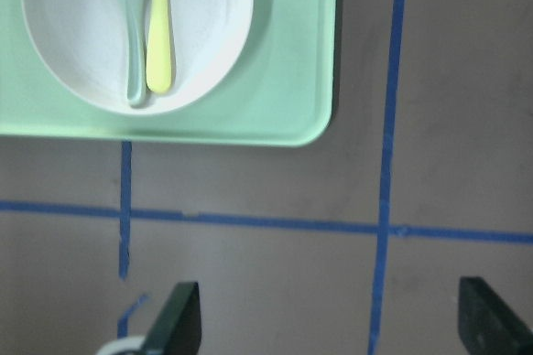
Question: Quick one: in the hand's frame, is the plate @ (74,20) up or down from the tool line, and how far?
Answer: Up by 139 mm

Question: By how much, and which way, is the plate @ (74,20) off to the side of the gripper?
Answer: Left by 213 mm

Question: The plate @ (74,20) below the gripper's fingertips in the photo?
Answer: No

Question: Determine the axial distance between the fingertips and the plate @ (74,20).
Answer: About 236 mm

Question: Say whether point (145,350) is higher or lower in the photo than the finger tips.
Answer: Lower

